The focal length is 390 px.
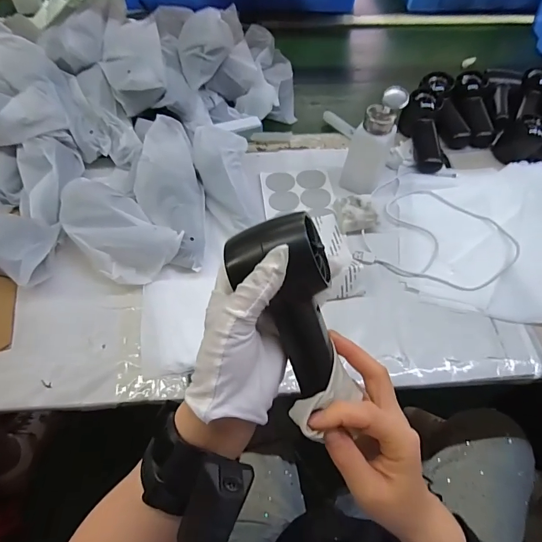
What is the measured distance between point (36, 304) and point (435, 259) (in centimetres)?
54.0

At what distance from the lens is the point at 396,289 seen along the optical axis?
0.52m

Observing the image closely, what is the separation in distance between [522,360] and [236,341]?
0.41 m

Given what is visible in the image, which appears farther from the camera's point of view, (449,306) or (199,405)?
(449,306)

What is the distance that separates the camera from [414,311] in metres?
0.51

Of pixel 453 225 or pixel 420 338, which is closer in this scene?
pixel 420 338

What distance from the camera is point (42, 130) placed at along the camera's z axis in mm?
552

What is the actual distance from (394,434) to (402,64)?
1.60 m

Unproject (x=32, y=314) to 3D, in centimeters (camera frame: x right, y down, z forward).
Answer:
(-30.4, 5.5, 48.6)

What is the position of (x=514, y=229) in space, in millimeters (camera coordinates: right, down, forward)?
(349, -60, 559)

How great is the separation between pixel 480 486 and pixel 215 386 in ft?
1.64

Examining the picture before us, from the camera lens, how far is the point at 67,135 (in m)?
0.60

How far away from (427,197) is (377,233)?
11.7 centimetres

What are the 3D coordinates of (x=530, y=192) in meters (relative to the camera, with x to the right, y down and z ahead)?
(0.400, -0.121, 0.601)

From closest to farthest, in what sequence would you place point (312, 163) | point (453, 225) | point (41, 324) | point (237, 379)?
point (237, 379) → point (41, 324) → point (453, 225) → point (312, 163)

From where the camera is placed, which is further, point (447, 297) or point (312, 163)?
point (312, 163)

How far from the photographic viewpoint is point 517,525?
536 millimetres

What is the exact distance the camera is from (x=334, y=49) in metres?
1.06

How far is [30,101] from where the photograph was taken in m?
0.54

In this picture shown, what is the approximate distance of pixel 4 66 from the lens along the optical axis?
0.56 metres

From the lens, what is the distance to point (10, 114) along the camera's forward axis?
1.720ft

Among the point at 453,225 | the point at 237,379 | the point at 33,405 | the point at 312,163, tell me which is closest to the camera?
the point at 237,379

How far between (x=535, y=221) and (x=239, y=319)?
0.53 meters
